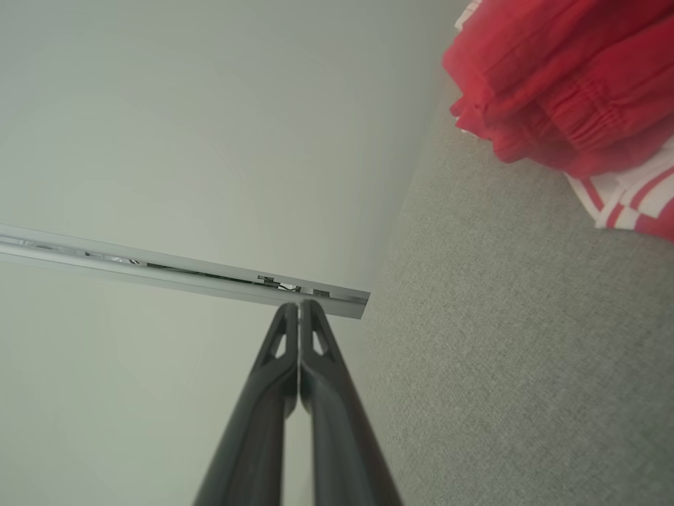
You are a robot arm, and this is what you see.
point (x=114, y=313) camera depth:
68.9 cm
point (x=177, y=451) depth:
84.0 cm
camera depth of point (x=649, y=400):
13.5 cm
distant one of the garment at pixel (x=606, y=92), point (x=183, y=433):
point (x=183, y=433)
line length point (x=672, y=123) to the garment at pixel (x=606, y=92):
2.8 cm
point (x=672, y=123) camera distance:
14.7 cm
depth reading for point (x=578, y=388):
16.1 cm
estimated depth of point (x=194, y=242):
67.8 cm
